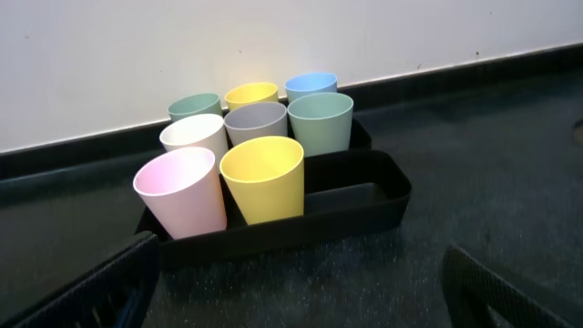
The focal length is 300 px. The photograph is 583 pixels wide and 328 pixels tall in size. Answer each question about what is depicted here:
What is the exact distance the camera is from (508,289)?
70 mm

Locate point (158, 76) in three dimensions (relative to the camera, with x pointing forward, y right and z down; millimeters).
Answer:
(442, -190, -134)

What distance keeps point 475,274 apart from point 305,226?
18.6 cm

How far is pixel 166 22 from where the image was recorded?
0.41 metres

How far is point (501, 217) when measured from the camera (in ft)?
0.91

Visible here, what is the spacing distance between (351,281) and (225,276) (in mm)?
113

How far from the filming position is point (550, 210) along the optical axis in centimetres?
27.4

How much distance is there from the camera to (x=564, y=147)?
345 millimetres

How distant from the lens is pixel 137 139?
0.49 metres

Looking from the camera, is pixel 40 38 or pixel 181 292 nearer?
pixel 181 292

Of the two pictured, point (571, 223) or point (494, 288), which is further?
point (571, 223)

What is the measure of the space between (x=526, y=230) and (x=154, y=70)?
48.9 centimetres

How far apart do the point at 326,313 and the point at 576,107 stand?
0.47 meters

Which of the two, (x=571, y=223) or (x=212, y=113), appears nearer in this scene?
(x=571, y=223)

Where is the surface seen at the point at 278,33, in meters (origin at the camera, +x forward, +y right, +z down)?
(0.427, -0.010, -0.191)

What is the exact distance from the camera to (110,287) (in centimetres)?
7.2

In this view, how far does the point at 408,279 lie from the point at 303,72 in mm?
333

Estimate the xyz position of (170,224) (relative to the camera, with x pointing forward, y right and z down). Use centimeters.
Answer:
(26.4, -10.2, 5.3)

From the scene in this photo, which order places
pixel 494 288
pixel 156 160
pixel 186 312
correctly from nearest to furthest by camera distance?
pixel 494 288 < pixel 186 312 < pixel 156 160

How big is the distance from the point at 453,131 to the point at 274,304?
33.6cm

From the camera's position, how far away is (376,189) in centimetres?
32.4

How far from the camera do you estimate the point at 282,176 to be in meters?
0.23

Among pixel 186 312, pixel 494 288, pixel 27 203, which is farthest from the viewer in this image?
pixel 27 203
